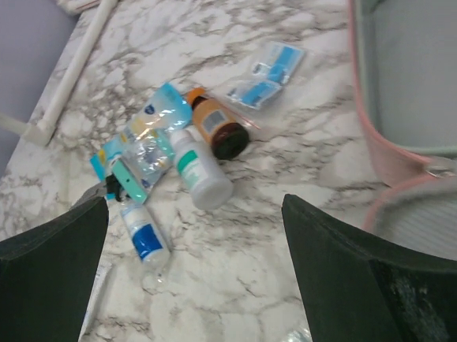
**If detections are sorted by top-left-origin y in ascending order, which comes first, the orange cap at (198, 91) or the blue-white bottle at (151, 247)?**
the orange cap

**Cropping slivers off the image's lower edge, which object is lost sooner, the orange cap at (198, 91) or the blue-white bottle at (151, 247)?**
the blue-white bottle

